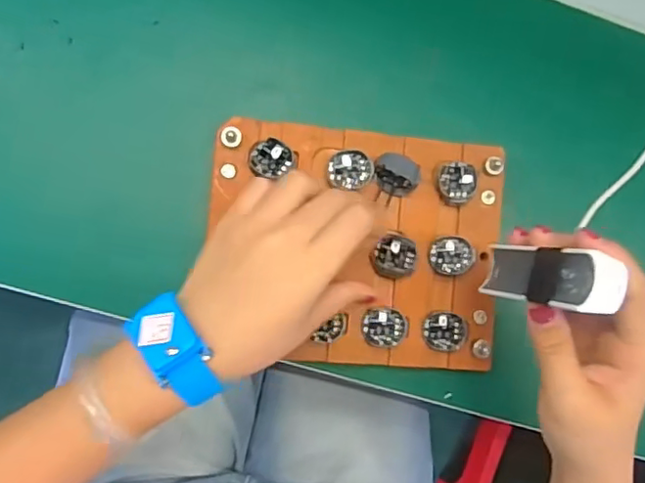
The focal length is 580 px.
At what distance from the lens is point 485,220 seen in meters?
0.384

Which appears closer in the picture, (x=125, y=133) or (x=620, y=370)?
(x=620, y=370)

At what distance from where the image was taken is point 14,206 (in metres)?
0.386

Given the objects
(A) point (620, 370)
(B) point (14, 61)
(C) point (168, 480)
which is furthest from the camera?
(C) point (168, 480)

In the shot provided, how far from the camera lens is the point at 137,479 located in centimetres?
47.6

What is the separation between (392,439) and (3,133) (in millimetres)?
378

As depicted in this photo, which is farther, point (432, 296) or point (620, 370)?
point (432, 296)

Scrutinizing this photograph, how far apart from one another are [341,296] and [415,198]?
8.9 cm

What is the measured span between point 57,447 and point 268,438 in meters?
0.265

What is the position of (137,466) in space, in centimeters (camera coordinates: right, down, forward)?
(-14.8, 18.2, 47.7)

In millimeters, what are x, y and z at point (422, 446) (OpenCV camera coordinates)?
(94, 192, 541)

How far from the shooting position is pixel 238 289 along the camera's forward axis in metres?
0.291

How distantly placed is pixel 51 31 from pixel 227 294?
21.8 cm

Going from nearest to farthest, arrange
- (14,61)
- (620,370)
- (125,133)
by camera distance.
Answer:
(620,370) → (14,61) → (125,133)

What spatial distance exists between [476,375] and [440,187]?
0.129m

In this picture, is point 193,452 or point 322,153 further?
point 193,452

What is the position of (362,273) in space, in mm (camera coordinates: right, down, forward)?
(26, 21, 377)

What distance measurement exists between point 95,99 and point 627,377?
14.19 inches

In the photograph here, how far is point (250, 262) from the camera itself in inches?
11.51

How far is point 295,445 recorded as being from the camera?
50.1 centimetres

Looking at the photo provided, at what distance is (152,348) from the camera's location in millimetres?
278

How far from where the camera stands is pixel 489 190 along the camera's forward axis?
15.09 inches

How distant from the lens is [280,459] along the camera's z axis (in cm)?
50.5
